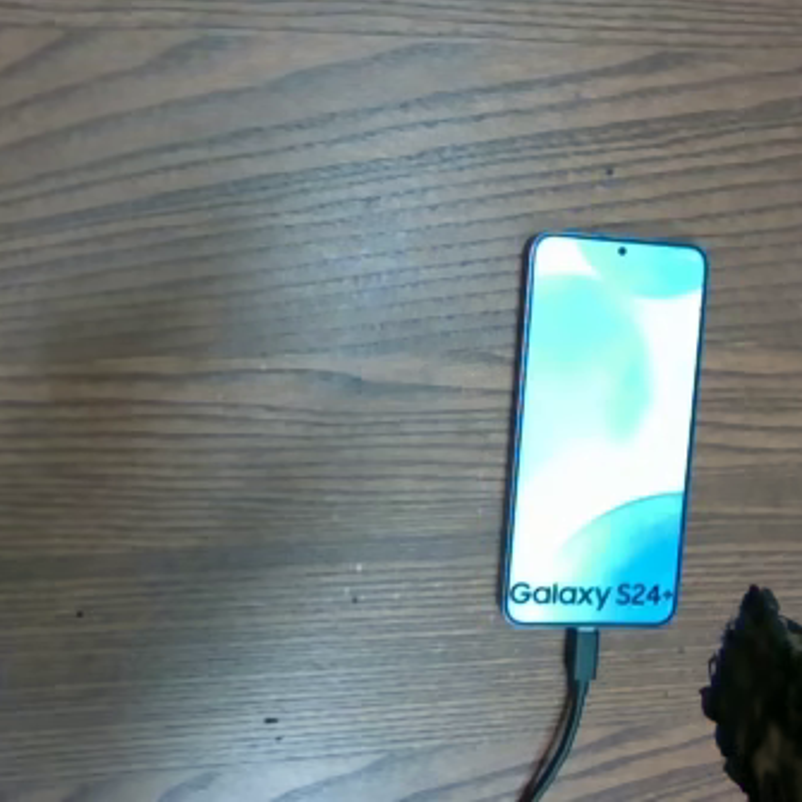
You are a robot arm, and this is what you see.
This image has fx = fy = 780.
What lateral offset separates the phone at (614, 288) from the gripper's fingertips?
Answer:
9.9 cm to the right
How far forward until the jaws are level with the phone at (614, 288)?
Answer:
22.0 cm
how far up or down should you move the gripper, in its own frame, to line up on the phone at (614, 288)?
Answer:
3.3 cm down
